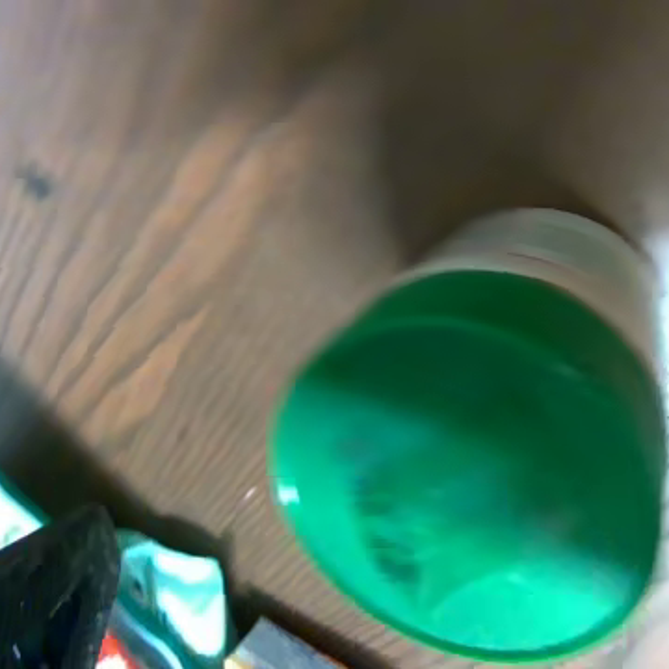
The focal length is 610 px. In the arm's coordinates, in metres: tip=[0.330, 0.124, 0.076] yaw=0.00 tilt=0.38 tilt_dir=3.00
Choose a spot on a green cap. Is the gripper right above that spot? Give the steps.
Green cap: at (469, 463)
Where the gripper would land: (407, 553)
Offset right in the image ≈ 0.010 m
Offset up in the image ≈ 0.019 m
Image right, in the arm's axes = (cos(yaw), sin(yaw)) = (cos(0.00), sin(0.00)) = (1.000, 0.000)
Image up, in the arm's axes = (-sin(yaw), cos(yaw)) = (0.000, 1.000)
Move = offset right × image right + offset up × image up = 0.010 × (1.000, 0.000) + 0.019 × (0.000, 1.000) = (0.010, 0.019) m
New position = tip + move = (0.330, 0.124) + (0.010, 0.019) = (0.340, 0.143) m
Distance to move = √(0.010² + 0.019²) = 0.021 m
Lined up (within 0.02 m)? 0.021 ≥ 0.02, so no
